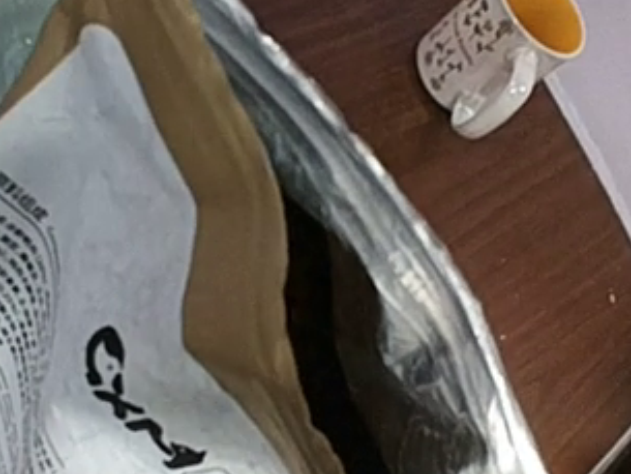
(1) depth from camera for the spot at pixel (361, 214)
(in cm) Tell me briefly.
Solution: Maybe 13.9 cm.
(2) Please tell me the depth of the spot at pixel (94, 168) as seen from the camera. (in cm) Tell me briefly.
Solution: It's 16.4 cm away.
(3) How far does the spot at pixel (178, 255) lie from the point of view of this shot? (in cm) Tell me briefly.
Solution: About 14.6 cm.
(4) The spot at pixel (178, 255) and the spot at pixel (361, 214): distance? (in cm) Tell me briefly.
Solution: About 4.0 cm, straight-line.
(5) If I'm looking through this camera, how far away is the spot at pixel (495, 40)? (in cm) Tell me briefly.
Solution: 48.4 cm from the camera.
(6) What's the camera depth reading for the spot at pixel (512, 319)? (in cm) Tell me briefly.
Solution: Roughly 53.8 cm.
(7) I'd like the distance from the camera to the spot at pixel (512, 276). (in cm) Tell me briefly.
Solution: It's about 55.2 cm away.
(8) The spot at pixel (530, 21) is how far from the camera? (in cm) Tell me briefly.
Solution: Roughly 52.0 cm.
